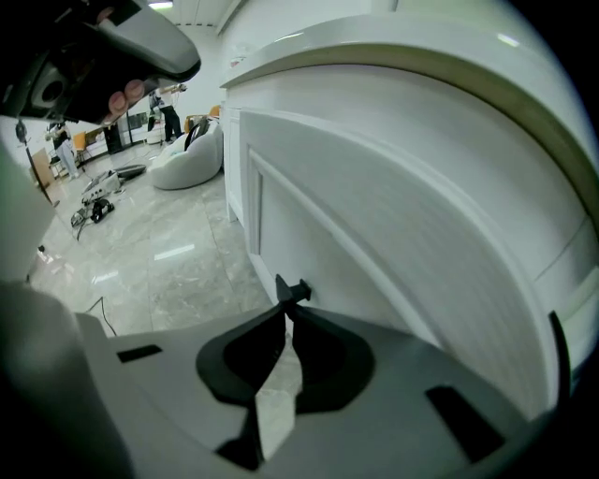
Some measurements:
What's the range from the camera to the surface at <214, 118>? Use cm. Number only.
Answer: 123.7
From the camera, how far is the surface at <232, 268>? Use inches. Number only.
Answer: 27.0
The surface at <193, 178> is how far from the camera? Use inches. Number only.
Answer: 44.3
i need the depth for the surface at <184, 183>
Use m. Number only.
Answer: 1.112
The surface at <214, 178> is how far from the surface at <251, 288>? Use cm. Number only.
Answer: 127.9
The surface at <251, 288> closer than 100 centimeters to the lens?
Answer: yes
